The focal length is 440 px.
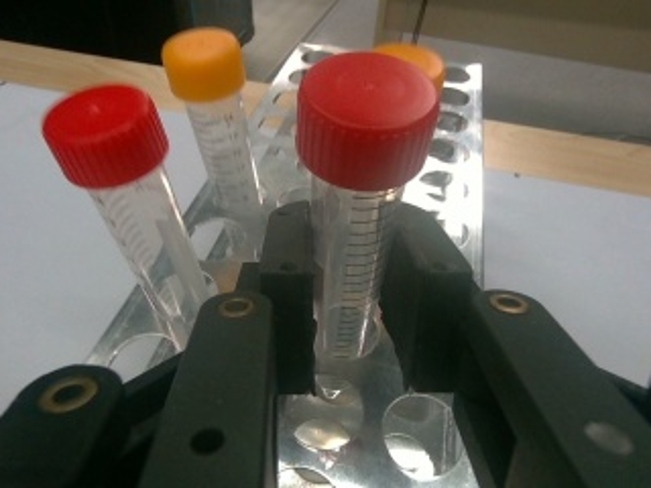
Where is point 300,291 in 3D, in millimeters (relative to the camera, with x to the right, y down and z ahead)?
(-4, 8, 77)

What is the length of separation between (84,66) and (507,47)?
47.66 inches

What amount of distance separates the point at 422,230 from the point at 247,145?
7.1 cm

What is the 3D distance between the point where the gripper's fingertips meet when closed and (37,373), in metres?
0.154

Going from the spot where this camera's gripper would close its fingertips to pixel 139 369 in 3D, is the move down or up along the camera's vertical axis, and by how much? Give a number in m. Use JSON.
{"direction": "down", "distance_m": 0.020}

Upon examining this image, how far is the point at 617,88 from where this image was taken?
75.01 inches

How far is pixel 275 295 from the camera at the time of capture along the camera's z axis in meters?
0.077

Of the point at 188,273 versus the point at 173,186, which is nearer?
the point at 188,273

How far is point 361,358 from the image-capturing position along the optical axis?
10.4 cm

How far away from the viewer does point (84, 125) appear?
7.8 cm

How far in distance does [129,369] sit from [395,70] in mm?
85

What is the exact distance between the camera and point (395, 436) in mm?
103

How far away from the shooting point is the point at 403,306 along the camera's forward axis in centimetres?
8.6

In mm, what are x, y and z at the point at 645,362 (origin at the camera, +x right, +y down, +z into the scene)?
(146, 54, 204)

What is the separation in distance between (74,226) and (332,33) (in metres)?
2.244

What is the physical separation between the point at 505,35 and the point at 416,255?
1.400m

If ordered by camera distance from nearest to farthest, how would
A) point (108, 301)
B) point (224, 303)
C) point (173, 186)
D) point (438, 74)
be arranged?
point (224, 303) → point (438, 74) → point (108, 301) → point (173, 186)

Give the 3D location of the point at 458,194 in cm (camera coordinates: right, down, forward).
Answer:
(4.9, -1.8, 16.3)

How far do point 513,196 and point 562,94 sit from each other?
1865 millimetres

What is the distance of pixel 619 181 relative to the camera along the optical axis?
329mm

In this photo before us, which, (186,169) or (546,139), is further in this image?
(546,139)

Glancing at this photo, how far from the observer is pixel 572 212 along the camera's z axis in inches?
10.77

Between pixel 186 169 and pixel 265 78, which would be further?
pixel 265 78

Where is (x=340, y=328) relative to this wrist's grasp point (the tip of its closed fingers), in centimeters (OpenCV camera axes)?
(-0.3, 1.0, -1.5)

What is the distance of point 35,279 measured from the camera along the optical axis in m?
0.216

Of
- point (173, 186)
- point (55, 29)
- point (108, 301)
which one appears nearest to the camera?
point (108, 301)

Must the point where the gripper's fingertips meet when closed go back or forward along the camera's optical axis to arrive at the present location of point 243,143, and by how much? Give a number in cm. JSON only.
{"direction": "forward", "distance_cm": 2.3}
